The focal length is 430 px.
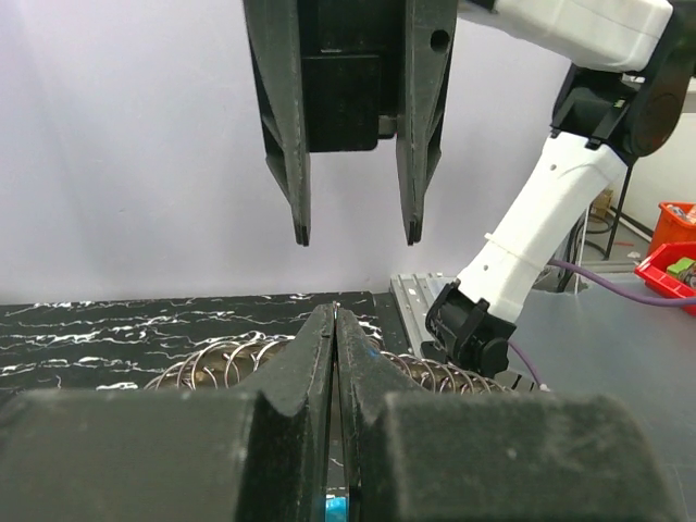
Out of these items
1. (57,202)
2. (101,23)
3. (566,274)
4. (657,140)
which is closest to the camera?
(657,140)

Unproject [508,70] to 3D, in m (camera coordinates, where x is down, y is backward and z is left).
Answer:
(-0.282, -0.613, -0.245)

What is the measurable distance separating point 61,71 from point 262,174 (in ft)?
0.978

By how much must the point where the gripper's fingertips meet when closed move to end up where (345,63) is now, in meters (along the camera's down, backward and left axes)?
(-0.113, -0.050, -0.004)

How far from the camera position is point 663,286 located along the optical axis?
719 mm

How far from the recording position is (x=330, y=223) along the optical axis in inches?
28.23

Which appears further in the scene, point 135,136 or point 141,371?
point 135,136

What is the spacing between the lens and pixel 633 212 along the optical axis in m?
2.664

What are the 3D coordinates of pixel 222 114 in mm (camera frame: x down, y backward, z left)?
(-215, -610, 169)

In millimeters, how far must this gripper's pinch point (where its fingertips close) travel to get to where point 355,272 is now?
621

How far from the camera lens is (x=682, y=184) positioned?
234.8 centimetres

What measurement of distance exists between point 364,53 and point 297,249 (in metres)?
0.549

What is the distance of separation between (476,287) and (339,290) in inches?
14.00

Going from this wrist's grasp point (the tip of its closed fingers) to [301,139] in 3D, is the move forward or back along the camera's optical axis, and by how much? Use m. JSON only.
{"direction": "forward", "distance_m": 0.023}

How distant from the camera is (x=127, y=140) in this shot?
2.031ft

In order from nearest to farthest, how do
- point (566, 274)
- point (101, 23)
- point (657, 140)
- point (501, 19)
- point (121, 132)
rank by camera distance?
point (501, 19) → point (657, 140) → point (101, 23) → point (121, 132) → point (566, 274)

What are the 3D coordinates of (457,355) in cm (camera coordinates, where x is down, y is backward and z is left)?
(9.7, -45.7, -12.6)

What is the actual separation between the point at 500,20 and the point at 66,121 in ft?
1.925

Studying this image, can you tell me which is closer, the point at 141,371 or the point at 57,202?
the point at 141,371

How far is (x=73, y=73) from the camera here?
569mm

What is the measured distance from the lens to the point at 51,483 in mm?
29

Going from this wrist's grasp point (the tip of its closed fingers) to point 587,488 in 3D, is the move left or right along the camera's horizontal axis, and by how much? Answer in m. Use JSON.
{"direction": "right", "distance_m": 0.019}

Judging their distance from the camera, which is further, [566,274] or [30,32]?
[566,274]

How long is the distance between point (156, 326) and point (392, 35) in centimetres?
59.7

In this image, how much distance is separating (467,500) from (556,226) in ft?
1.472

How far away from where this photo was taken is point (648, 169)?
254.1cm

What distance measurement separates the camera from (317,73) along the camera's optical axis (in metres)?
0.201
